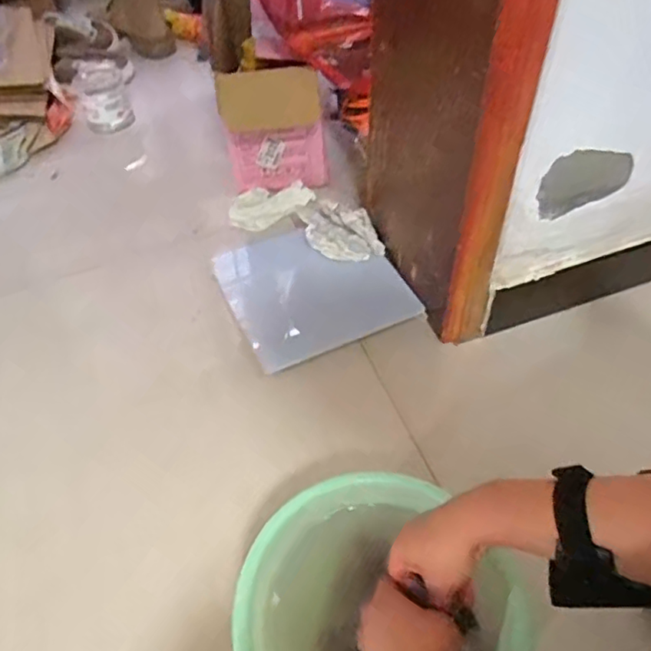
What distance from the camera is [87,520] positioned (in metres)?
0.71

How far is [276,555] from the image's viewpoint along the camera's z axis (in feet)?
1.81

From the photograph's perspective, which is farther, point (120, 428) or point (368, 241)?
point (368, 241)

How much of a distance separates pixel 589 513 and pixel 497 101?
0.39m

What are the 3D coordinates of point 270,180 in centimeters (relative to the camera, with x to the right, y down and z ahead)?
(-9.9, -26.0, 104.9)

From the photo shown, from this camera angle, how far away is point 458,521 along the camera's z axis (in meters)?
0.46

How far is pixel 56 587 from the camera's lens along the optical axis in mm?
663

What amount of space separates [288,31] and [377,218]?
0.989 ft

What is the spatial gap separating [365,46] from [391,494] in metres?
0.58

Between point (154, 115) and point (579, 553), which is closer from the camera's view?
point (579, 553)

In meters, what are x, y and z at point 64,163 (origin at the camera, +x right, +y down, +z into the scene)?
(-0.527, -0.327, 1.176)

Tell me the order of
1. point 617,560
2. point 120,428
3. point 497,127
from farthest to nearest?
point 120,428 → point 497,127 → point 617,560

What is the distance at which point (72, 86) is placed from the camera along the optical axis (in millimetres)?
1240

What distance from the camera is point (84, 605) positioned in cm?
64.8

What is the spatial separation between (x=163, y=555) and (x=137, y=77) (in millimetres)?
1214

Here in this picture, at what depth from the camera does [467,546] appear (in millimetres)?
437

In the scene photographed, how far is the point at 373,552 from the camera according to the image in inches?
25.17

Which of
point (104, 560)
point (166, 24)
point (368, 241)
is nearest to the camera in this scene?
point (104, 560)

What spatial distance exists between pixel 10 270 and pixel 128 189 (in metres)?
0.29

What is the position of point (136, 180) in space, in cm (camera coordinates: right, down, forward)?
(-40.9, -31.5, 126.1)

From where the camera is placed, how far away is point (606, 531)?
1.267 feet

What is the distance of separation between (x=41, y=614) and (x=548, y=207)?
0.75 m
